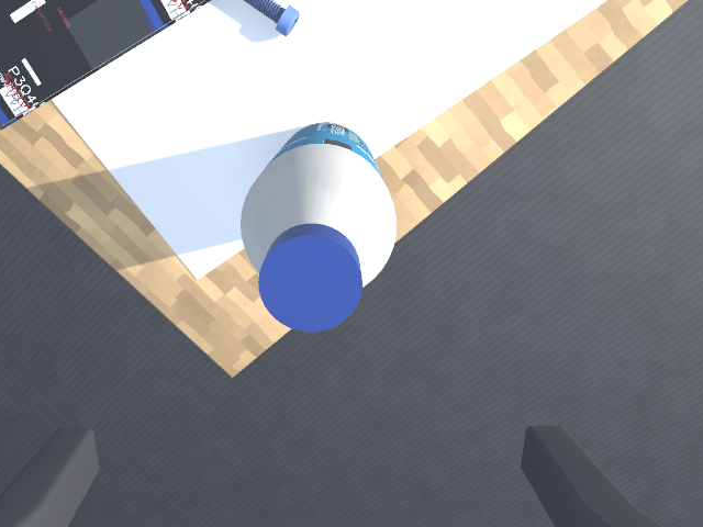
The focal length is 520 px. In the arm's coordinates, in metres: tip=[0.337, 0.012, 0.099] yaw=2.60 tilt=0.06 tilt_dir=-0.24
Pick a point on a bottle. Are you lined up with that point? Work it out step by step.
Bottle: pixel (317, 255)
Going straight down, the gripper lands at: (321, 298)
Gap right in the picture ~ 0.000 m
Gap up in the picture ~ 0.027 m
Picture right, in the arm's axes = (cos(yaw), sin(yaw)) = (cos(2.60), sin(2.60)) = (-0.857, 0.516)
Picture up, in the arm's axes = (-sin(yaw), cos(yaw)) = (-0.516, -0.857)
Move = gap right * picture right + gap up * picture up = 0.000 * (-0.857, 0.516) + 0.027 * (-0.516, -0.857) = (-0.014, -0.023) m
New position = tip + move = (0.337, 0.012) + (-0.014, -0.023) = (0.323, -0.011) m
Length of the move = sqrt((-0.014)**2 + (-0.023)**2) = 0.027 m
Lined up (within 0.02 m)? 0.027 >= 0.02, so no
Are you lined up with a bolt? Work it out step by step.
Bolt: pixel (277, 14)
Going straight down, the gripper lands at: (321, 298)
Gap right in the picture ~ -0.030 m
Gap up in the picture ~ 0.109 m
Picture right, in the arm's axes = (cos(yaw), sin(yaw)) = (cos(2.60), sin(2.60)) = (-0.857, 0.516)
Picture up, in the arm's axes = (-sin(yaw), cos(yaw)) = (-0.516, -0.857)
Move = gap right * picture right + gap up * picture up = -0.030 * (-0.857, 0.516) + 0.109 * (-0.516, -0.857) = (-0.031, -0.109) m
New position = tip + move = (0.337, 0.012) + (-0.031, -0.109) = (0.306, -0.097) m
Length of the move = sqrt((-0.031)**2 + (-0.109)**2) = 0.113 m
Lined up (within 0.02 m)? 0.113 >= 0.02, so no
